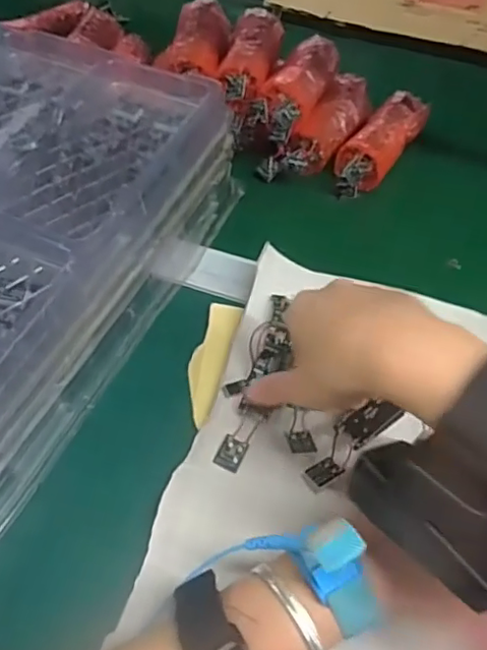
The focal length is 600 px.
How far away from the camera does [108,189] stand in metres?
0.403

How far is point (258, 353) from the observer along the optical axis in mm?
394

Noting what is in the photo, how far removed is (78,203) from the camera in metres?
0.393

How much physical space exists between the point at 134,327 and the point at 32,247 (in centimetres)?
8.5

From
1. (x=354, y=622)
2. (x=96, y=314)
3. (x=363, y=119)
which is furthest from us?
(x=363, y=119)

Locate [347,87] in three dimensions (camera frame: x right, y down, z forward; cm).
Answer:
(9.4, -21.5, 54.5)

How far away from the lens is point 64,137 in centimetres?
43.2

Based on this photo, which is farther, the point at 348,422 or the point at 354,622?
the point at 348,422

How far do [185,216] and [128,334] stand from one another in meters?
0.096

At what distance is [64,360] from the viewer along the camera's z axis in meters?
0.346

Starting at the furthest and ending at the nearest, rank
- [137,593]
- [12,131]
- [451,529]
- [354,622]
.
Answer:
[12,131], [137,593], [354,622], [451,529]

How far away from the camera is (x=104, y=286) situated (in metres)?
0.361

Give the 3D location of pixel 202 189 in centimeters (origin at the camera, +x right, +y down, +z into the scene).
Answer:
(-3.0, -10.0, 44.4)

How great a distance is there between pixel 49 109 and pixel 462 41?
0.458 metres

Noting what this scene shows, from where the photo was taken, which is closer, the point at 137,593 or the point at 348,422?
the point at 137,593

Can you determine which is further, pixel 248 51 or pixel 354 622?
pixel 248 51

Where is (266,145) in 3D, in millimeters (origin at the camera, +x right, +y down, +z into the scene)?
(20, -158, 530)

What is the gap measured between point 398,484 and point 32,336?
0.657 ft

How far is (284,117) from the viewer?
482mm

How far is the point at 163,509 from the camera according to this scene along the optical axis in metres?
0.333

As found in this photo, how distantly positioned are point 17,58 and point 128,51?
0.137m

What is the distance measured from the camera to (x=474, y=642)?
0.956 feet

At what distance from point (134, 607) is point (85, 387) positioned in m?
0.133
